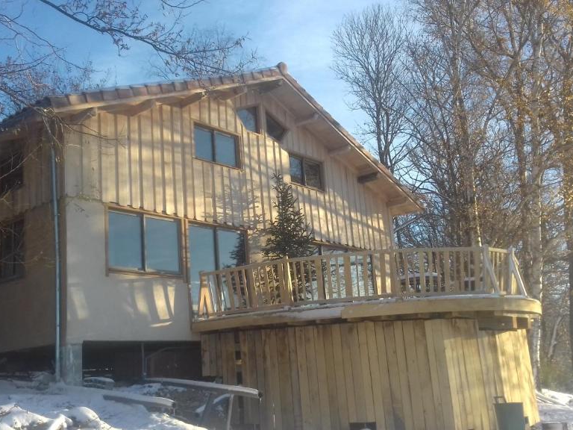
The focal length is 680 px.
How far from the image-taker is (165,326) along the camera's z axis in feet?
40.3

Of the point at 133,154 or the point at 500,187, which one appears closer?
the point at 133,154

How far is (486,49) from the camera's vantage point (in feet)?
65.2

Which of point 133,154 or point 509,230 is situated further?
point 509,230

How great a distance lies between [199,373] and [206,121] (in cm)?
524

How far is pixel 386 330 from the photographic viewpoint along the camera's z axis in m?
11.3

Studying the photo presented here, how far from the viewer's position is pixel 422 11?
2091 centimetres

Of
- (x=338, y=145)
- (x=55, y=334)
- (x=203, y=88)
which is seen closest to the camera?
(x=55, y=334)

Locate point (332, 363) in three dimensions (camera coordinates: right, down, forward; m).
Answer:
(0.77, 2.50, 11.46)

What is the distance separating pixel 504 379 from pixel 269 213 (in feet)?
19.6

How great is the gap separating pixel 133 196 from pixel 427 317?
219 inches

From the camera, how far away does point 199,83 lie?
43.5 ft

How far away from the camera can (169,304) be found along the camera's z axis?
12436mm

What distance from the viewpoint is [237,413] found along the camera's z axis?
12.3m

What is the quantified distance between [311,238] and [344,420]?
4303mm

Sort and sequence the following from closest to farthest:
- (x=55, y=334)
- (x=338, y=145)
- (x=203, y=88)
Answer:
(x=55, y=334)
(x=203, y=88)
(x=338, y=145)

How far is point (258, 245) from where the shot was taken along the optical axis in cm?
1460

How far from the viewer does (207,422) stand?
10100 millimetres

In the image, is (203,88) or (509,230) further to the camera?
(509,230)

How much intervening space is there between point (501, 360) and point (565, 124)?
29.7 feet

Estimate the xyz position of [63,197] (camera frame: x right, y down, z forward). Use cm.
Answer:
(-376, -30, 1129)

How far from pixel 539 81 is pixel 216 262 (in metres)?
11.2

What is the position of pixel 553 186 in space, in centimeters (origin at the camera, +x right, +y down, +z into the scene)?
(778, -84, 2009)
